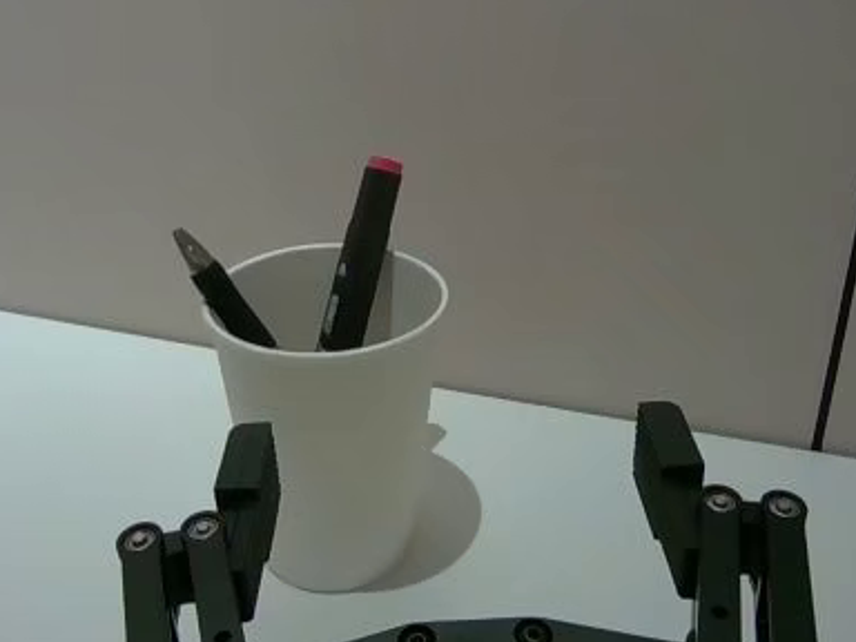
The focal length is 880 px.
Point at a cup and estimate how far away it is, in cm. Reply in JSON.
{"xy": [346, 413], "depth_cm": 28.9}
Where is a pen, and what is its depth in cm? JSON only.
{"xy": [212, 281], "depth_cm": 30.9}
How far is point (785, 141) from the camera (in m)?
0.37
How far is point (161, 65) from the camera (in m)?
0.44
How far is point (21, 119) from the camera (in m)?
0.48
